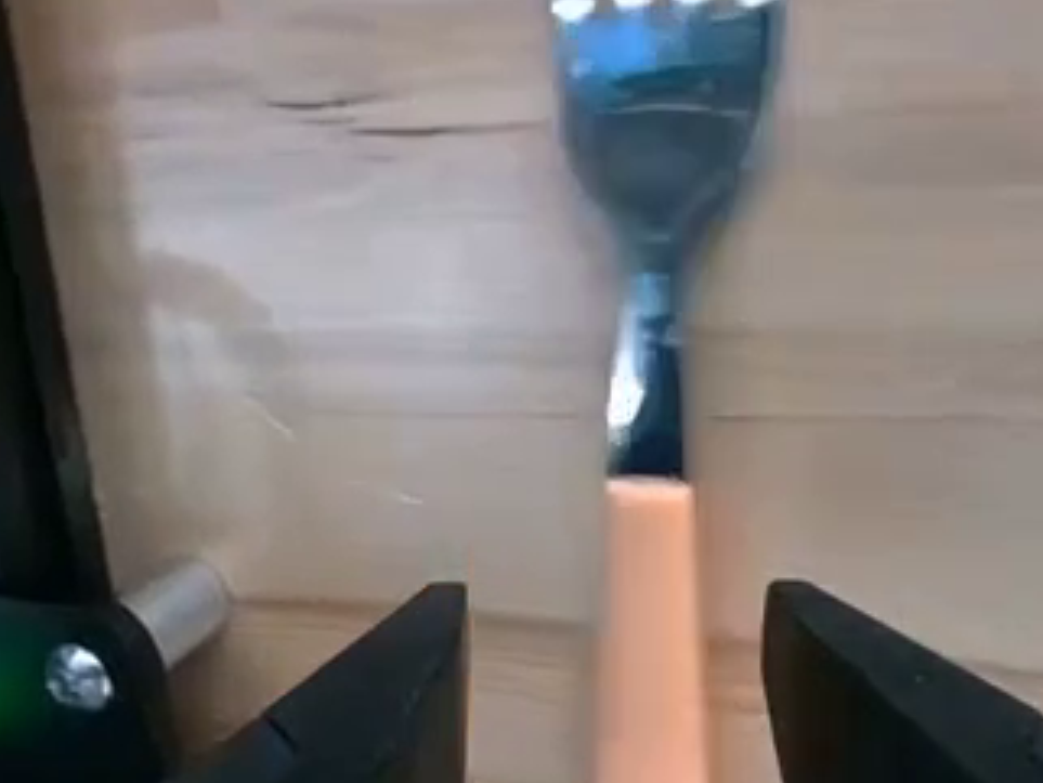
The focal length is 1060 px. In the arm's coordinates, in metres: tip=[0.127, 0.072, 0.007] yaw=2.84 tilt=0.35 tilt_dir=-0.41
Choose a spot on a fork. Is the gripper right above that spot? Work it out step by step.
Fork: at (648, 410)
Where the gripper would land: (667, 575)
Error right in the picture ~ -0.004 m
Error up in the picture ~ 0.020 m
Picture right, in the arm's axes = (cos(yaw), sin(yaw)) = (cos(2.84), sin(2.84)) = (-0.955, 0.297)
Picture up, in the arm's axes = (-sin(yaw), cos(yaw)) = (-0.297, -0.955)
Move = error right * picture right + error up * picture up = -0.004 * (-0.955, 0.297) + 0.020 * (-0.297, -0.955) = (-0.002, -0.020) m
Target = tip + move = (0.127, 0.072) + (-0.002, -0.020) = (0.125, 0.052) m
Distance to move = sqrt((-0.002)**2 + (-0.020)**2) = 0.02010 m
Lined up (within 0.02 m)? 0.02010 >= 0.02, so no
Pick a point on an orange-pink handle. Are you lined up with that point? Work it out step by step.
Orange-pink handle: at (654, 768)
Where the gripper would land: (667, 575)
Error right in the picture ~ -0.001 m
Error up in the picture ~ -0.025 m
Picture right, in the arm's axes = (cos(yaw), sin(yaw)) = (cos(2.84), sin(2.84)) = (-0.955, 0.297)
Picture up, in the arm's axes = (-sin(yaw), cos(yaw)) = (-0.297, -0.955)
Move = error right * picture right + error up * picture up = -0.001 * (-0.955, 0.297) + (-0.025) * (-0.297, -0.955) = (0.008, 0.024) m
Target = tip + move = (0.127, 0.072) + (0.008, 0.024) = (0.135, 0.096) m
Distance to move = sqrt(0.008**2 + 0.024**2) = 0.025 m
Lined up (within 0.02 m)? 0.025 >= 0.02, so no
